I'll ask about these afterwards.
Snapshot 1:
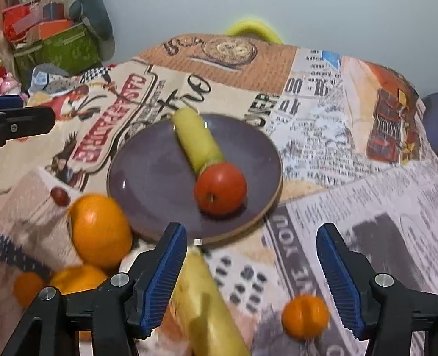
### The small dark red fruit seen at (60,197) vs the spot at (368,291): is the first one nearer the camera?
No.

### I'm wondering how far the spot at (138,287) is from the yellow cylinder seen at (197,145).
approx 21.8 centimeters

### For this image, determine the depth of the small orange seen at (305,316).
It's roughly 16.8 centimeters from the lens.

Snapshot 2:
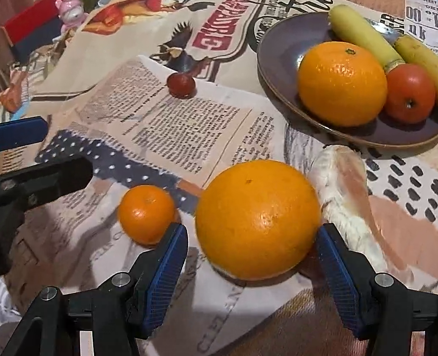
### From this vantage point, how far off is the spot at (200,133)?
19.2 centimeters from the camera.

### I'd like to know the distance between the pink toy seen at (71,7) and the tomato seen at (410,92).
Estimated: 95.9 centimeters.

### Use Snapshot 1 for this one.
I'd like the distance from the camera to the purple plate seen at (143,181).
The camera is 28.8 centimeters from the purple plate seen at (143,181).

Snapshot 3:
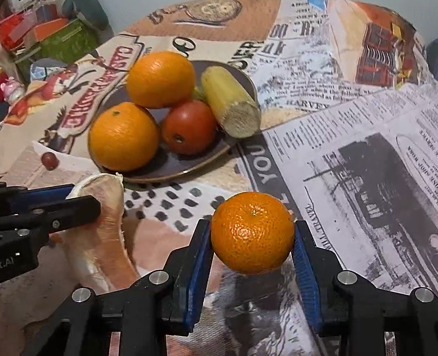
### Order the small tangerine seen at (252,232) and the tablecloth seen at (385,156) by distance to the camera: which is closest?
That's the small tangerine.

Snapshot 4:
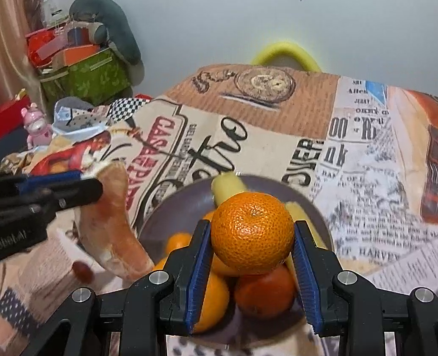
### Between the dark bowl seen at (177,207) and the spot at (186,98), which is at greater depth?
The spot at (186,98), by depth.

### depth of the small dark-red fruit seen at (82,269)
That's 24.5 centimeters.

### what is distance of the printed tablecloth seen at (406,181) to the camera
Close to 29.0 centimeters.

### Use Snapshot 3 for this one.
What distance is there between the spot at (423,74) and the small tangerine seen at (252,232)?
About 40.4 centimeters.

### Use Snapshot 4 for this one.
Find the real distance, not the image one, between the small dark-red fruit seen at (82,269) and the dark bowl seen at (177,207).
Close to 13.2 centimeters.

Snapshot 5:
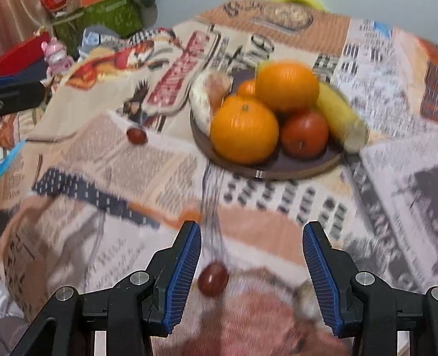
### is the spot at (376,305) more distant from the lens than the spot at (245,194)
No.

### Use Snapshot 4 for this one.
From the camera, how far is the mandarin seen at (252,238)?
9.7 centimeters.

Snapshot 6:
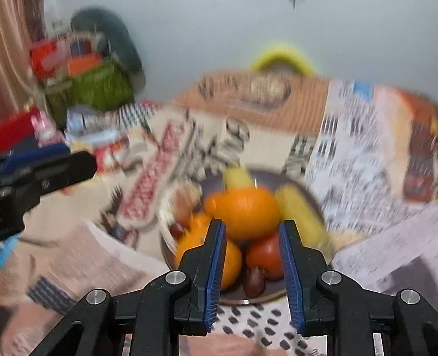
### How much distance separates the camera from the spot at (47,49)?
Estimated at 130.9 centimeters.

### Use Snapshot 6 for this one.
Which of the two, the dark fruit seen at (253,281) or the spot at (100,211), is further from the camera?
The spot at (100,211) sits farther back.

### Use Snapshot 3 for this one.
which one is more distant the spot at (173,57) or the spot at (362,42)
The spot at (362,42) is farther.

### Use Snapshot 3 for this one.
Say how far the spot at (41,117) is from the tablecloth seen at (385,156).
About 47.5 centimeters, straight-line.

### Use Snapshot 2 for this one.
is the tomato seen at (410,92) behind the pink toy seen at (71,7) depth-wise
No.

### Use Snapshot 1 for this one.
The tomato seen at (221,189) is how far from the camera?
The tomato seen at (221,189) sits about 23.1 centimeters away.

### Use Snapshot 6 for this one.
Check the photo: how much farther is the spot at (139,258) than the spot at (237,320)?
7.4 centimeters.

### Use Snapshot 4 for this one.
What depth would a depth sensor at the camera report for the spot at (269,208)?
Approximately 10.4 centimeters.

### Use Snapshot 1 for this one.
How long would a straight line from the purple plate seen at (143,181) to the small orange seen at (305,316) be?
I'd say 21.5 centimeters.

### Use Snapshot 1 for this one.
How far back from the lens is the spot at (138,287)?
The depth is 7.6 centimeters.

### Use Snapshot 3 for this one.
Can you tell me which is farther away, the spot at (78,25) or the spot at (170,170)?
the spot at (78,25)

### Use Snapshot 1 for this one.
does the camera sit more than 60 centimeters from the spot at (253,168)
No.

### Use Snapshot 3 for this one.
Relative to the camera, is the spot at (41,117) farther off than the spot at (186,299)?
Yes.

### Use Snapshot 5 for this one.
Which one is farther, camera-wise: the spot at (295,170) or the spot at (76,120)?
That would be the spot at (76,120).

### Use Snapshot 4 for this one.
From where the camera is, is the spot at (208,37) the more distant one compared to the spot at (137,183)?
Yes.

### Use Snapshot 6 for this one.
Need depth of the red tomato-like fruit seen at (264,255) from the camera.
24.2 centimeters from the camera.

